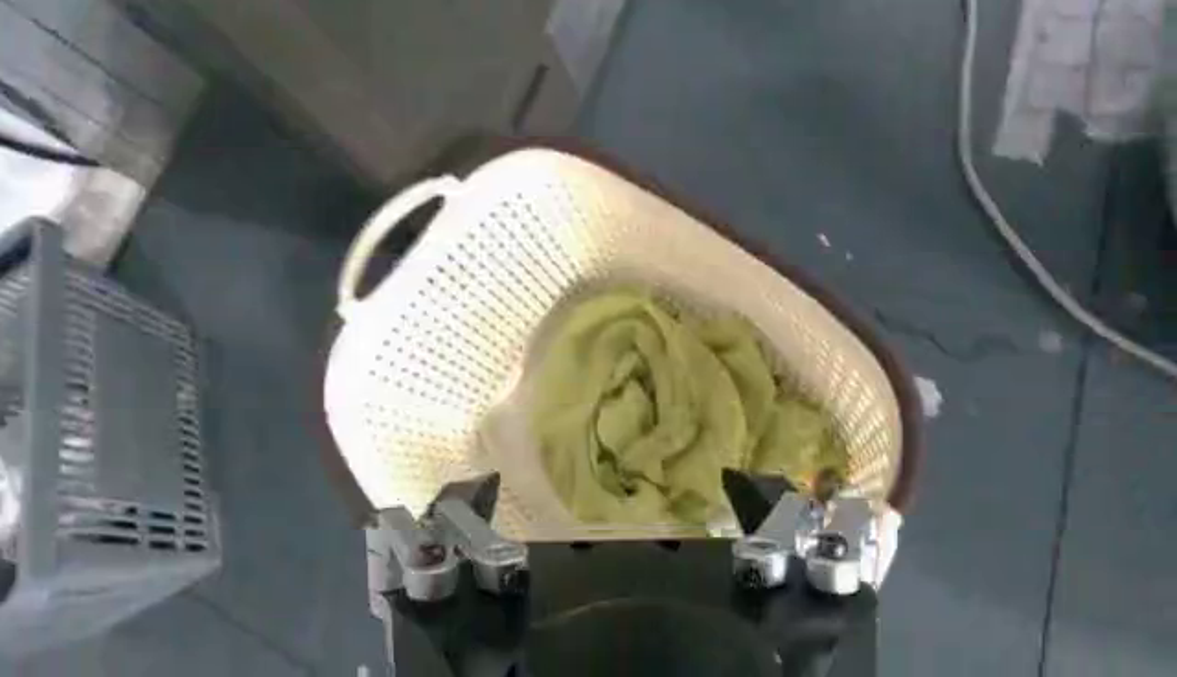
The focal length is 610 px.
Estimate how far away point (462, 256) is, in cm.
53.8
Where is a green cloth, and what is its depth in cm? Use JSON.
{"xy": [668, 407], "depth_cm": 54.1}
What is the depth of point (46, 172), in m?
0.792
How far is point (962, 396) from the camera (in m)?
0.523
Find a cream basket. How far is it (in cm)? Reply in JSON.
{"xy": [545, 229], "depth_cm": 55.1}
